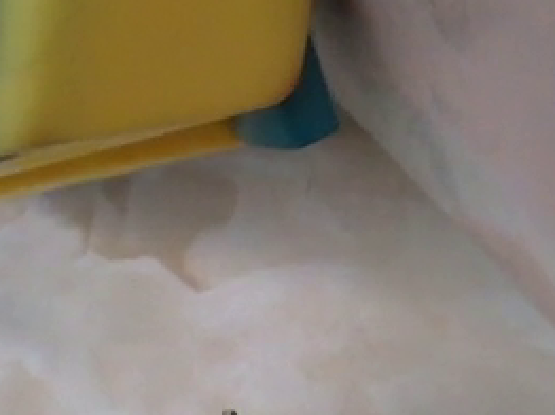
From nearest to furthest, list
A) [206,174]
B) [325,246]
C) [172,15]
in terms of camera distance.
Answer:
[172,15] → [325,246] → [206,174]

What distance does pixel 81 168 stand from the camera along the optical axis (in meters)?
0.12

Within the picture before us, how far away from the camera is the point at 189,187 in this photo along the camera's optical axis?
18.2 centimetres

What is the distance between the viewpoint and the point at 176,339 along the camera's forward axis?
0.16 metres

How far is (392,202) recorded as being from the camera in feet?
0.51

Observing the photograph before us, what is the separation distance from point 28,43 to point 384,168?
100 mm

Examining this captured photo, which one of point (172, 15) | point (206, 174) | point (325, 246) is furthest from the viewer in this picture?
point (206, 174)

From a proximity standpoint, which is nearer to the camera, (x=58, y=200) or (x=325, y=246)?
(x=325, y=246)

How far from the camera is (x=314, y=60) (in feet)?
0.33

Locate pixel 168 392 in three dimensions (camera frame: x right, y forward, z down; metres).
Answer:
(-0.021, 0.155, 0.035)

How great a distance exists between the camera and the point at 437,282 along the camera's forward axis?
0.14 metres

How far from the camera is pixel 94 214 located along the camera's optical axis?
0.626ft

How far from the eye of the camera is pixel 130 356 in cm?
16.4

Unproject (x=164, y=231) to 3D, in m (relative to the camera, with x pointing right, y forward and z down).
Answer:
(-0.024, 0.178, 0.005)

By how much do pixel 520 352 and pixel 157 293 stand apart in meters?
0.07

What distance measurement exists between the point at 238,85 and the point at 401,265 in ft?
0.23

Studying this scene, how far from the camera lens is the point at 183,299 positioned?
0.17 meters

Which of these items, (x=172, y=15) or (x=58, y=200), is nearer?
(x=172, y=15)

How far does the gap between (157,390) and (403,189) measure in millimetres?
60

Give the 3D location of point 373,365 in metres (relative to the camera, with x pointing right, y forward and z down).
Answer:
(0.016, 0.140, 0.027)
